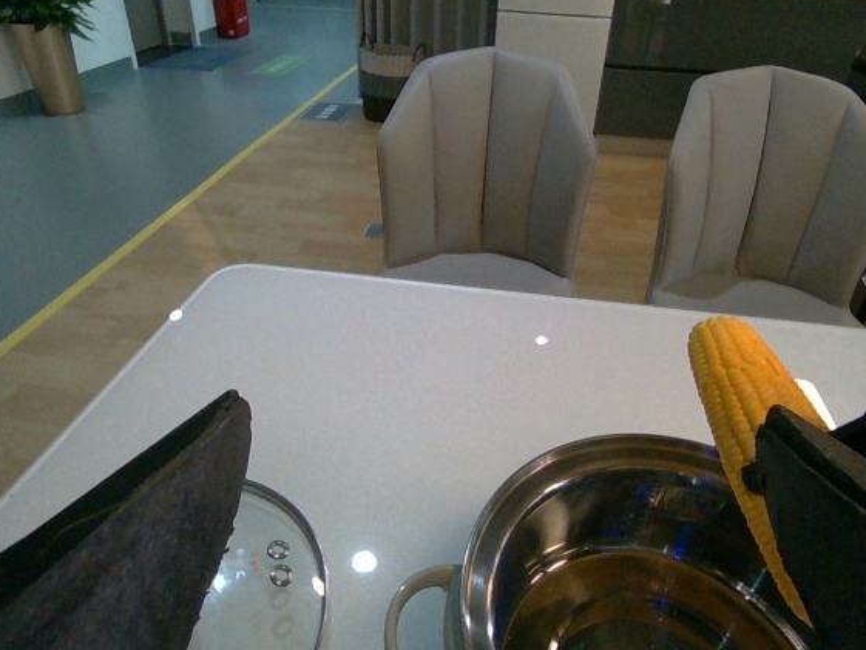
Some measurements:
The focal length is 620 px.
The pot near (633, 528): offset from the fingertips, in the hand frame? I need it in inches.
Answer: 4.5 in right, 10.5 in down, 7.5 in forward
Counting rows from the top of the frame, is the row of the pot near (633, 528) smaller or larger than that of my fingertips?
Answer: larger
